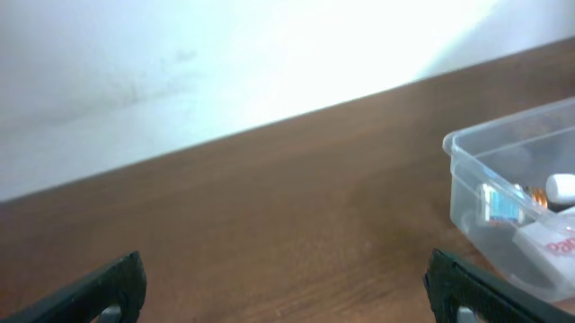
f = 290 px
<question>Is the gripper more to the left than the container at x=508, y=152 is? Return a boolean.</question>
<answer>true</answer>
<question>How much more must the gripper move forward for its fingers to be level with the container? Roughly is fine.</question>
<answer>around 20 cm</answer>
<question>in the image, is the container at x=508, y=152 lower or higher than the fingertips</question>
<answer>higher</answer>
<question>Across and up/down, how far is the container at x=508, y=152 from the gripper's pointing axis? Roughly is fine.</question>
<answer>right 23 cm, down 5 cm</answer>
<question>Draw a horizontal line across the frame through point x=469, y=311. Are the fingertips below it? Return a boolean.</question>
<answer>false</answer>
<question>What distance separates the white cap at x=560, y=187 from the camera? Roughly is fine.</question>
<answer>around 29 cm</answer>
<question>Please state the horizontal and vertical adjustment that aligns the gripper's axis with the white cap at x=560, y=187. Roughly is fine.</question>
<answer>right 27 cm, down 8 cm</answer>
